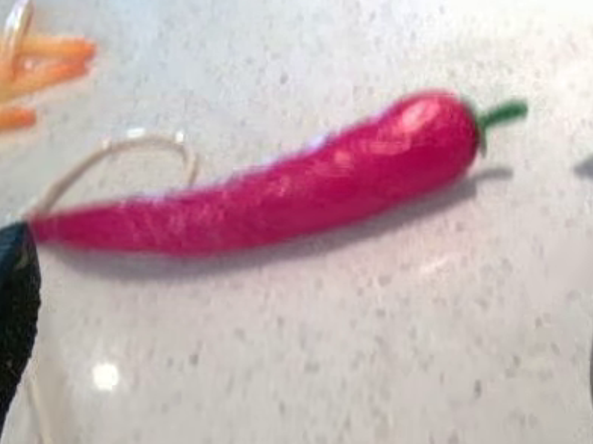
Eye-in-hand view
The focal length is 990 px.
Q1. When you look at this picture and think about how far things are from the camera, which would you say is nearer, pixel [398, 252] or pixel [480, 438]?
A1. Pixel [480, 438].

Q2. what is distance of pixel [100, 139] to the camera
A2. About 41.7 cm.

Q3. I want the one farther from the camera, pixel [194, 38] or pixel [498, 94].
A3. Pixel [194, 38].

